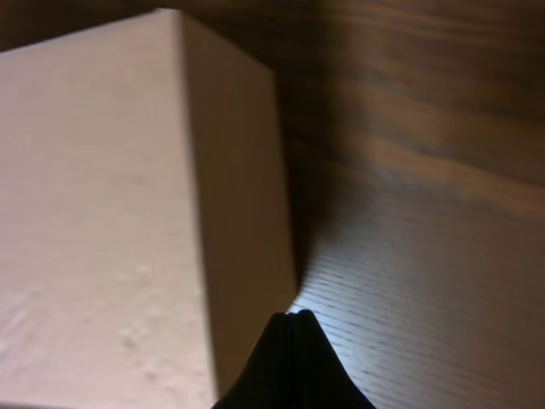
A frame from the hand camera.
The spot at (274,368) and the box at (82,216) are 9.7 centimetres apart.
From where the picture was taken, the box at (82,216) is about 13.1 centimetres away.
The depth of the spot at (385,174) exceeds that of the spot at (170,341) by 7.1 centimetres.
